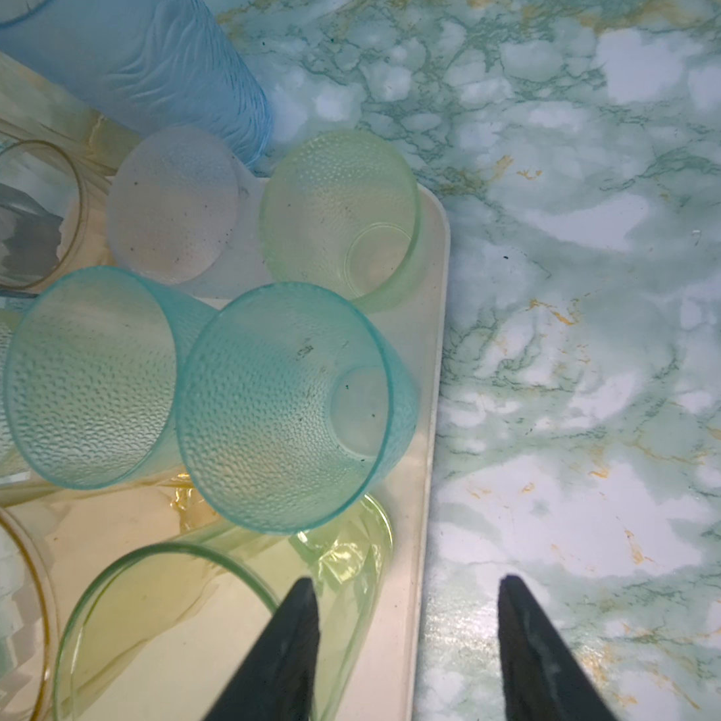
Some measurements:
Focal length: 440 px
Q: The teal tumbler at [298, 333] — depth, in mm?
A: 152 millimeters
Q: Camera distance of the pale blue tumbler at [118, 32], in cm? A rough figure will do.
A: 18 centimeters
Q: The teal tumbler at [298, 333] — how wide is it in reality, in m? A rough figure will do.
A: 0.08 meters
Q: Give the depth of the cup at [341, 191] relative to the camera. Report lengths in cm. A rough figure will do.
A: 19 centimeters
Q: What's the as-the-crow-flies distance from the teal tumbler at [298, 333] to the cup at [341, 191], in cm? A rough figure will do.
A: 7 centimeters
